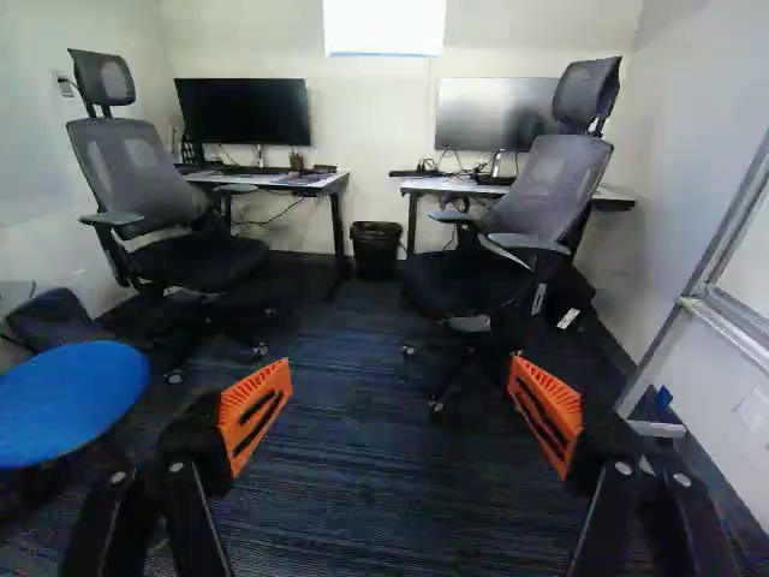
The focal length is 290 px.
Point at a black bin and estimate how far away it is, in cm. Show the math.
Location: (375, 250)
Edges: (376, 221), (376, 280)
Size in the image = 280 - 221 = 59 px
Actual size ≈ 44.2 cm
Distance = focal length · actual size / size in the image = 290 · 44.2 / 59 = 217.3 cm
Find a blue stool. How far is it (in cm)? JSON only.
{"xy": [72, 403], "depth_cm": 55.6}
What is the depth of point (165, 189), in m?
1.264
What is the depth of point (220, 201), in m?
1.477
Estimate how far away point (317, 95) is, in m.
1.838
